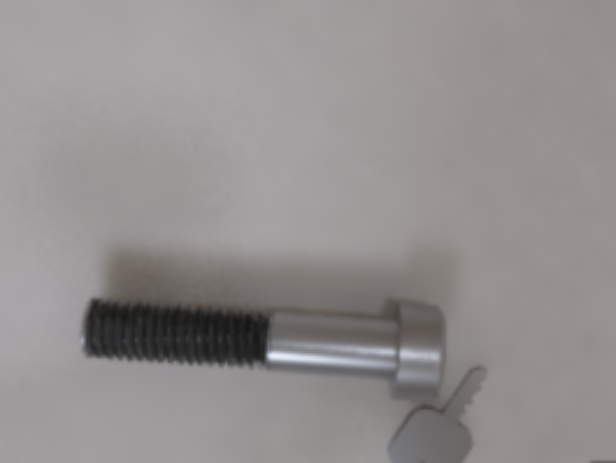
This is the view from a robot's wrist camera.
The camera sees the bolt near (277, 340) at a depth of 24.6 centimeters.
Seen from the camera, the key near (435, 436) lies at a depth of 27.3 centimeters.
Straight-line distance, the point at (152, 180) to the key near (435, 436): 12.9 centimeters.
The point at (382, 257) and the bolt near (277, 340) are 4.7 centimeters apart.
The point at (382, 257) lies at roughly 26.6 centimeters from the camera.
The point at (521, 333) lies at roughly 27.0 centimeters from the camera.
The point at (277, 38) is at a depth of 25.5 centimeters.
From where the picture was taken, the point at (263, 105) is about 25.9 centimeters away.
